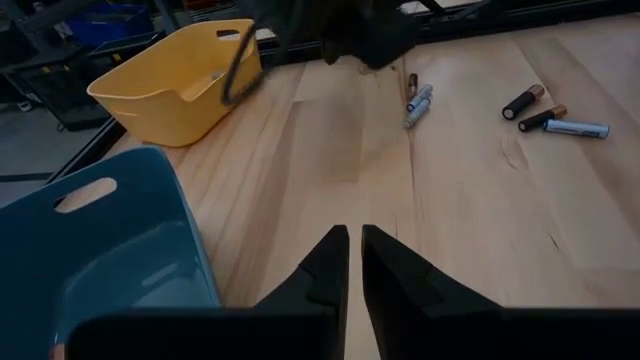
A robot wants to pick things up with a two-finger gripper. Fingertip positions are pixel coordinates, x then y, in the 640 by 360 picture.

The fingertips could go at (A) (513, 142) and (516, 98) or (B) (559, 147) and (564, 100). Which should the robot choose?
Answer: B

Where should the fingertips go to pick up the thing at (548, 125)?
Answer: [[552, 98], [562, 149]]

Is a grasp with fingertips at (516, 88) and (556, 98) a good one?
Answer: Yes

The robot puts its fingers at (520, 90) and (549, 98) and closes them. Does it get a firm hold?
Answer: Yes

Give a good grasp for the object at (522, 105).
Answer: [[509, 98], [544, 108]]

